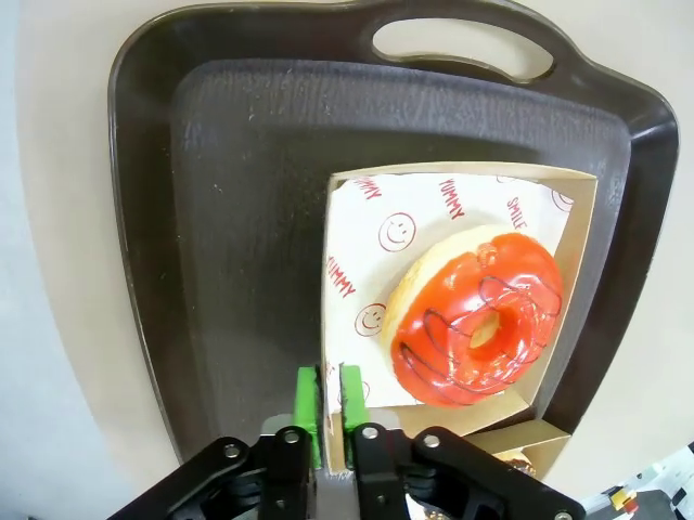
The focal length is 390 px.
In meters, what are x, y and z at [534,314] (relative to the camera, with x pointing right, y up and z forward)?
(0.089, -0.021, 0.164)

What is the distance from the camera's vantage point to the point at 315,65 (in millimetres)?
153

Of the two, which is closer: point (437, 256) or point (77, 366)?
point (437, 256)

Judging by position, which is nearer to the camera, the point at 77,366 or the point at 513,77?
the point at 513,77

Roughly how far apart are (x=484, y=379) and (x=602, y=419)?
0.895 ft

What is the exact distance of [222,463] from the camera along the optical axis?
3.25 inches

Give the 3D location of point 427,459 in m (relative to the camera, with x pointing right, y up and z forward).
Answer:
(0.021, -0.047, 0.087)

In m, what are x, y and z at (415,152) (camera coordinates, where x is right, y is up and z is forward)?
(0.036, 0.055, 0.178)

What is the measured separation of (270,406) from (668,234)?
32.2 centimetres

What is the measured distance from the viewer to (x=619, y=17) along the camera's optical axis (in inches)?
6.23

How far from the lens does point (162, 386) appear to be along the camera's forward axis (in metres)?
0.186

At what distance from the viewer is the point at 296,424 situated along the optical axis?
4.17 inches

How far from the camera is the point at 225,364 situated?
0.686 feet

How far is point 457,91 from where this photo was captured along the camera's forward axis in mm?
168

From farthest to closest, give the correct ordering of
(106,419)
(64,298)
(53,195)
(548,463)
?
(548,463), (106,419), (64,298), (53,195)

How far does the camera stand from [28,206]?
0.153 m

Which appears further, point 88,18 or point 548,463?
point 548,463

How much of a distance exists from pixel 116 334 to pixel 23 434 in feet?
0.519

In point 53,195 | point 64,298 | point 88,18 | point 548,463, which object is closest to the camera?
point 88,18

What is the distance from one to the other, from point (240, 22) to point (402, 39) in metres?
0.068

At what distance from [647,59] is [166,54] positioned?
277 millimetres

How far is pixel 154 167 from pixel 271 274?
76mm

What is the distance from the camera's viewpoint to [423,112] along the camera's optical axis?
0.559ft
